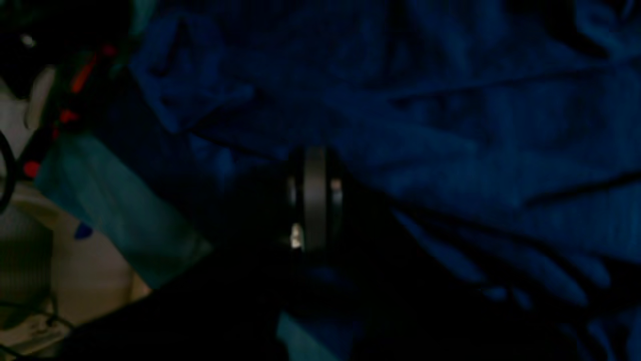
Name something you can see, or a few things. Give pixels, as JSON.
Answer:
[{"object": "t-shirt", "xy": [450, 125]}]

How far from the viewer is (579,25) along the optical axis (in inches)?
4.43
